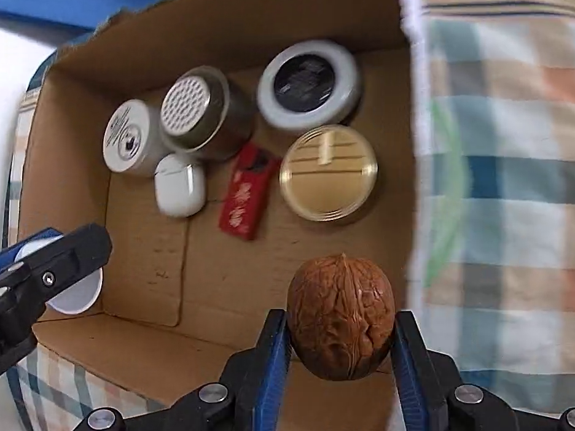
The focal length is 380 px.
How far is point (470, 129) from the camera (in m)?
0.228
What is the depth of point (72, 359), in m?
0.201
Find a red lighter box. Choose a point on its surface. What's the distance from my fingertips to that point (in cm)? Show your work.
Where the fingertips would meet: at (340, 329), depth ≈ 12.9 cm
Red lighter box: at (244, 202), depth ≈ 26.9 cm
Forward = object depth - fingertip depth = 26.9 - 12.9 = 14.0 cm
Right of the fingertips ≈ -6.8 cm
Down from the fingertips ≈ -5.3 cm
Distance = √(forward² + right² + down²) = √(14.0² + (-6.8)² + (-5.3)²) = 16.4 cm
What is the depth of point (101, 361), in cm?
20.6
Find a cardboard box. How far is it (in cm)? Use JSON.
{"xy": [190, 293], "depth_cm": 29.0}
